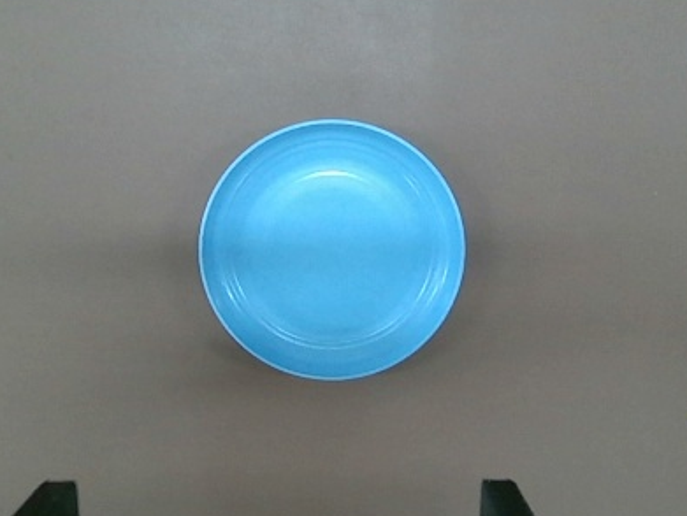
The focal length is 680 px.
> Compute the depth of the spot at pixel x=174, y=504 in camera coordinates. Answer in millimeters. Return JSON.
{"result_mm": 569}
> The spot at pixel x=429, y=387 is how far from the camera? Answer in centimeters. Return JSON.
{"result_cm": 55.7}
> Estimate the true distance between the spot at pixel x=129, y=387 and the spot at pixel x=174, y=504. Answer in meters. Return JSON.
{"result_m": 0.109}
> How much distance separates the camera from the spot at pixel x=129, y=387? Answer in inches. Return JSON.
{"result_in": 21.5}
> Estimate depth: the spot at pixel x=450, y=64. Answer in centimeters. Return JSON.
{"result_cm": 50.5}
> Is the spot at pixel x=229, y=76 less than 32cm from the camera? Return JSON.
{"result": false}
